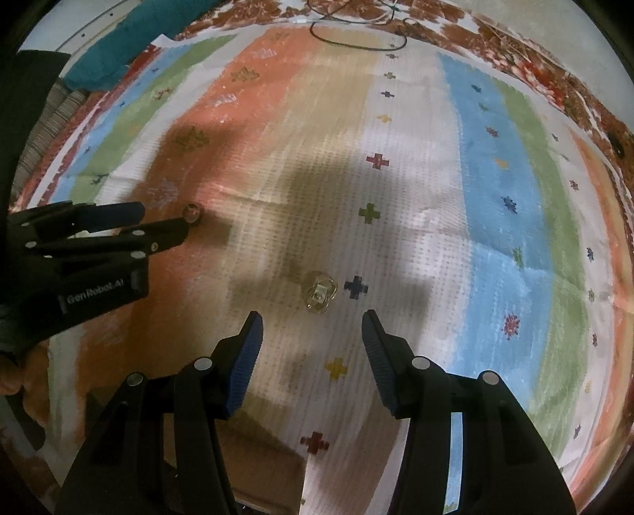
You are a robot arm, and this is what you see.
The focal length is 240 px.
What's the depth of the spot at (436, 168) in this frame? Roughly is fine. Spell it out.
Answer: nineteen centimetres
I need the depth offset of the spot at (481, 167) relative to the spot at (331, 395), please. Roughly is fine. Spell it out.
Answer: five centimetres
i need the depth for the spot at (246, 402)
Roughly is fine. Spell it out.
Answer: fourteen centimetres
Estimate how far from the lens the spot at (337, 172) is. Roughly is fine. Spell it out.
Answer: nineteen centimetres
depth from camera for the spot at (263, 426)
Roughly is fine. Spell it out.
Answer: fourteen centimetres
